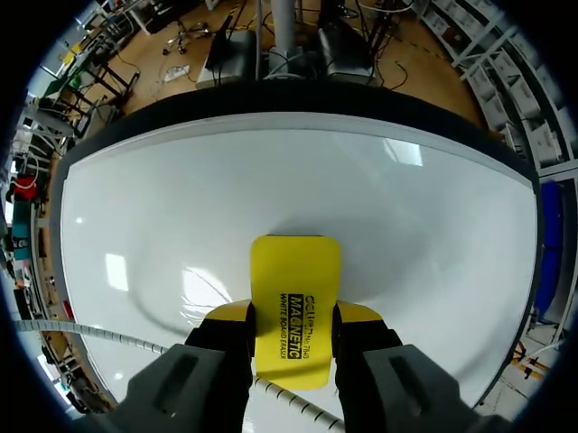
Can you estimate how far point (x=247, y=263) is from the eraser at (x=295, y=299)? [centimeters] No need to be exact.
Answer: 5 centimeters
checking depth order, point (x=308, y=143) or the eraser at (x=295, y=299) nearer the camera?
Answer: the eraser at (x=295, y=299)
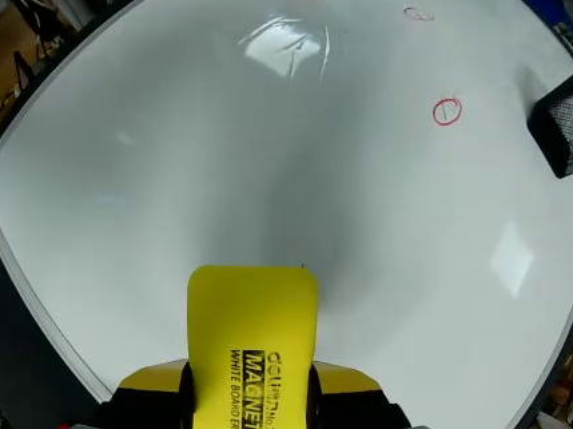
Can you estimate how far the eraser at (x=253, y=358) is from the red circles at (x=446, y=112)? [centimeters] No need to be exact.
Answer: 23 centimeters
checking depth order, the red circles at (x=446, y=112) or the eraser at (x=253, y=358) nearer the camera?
Answer: the eraser
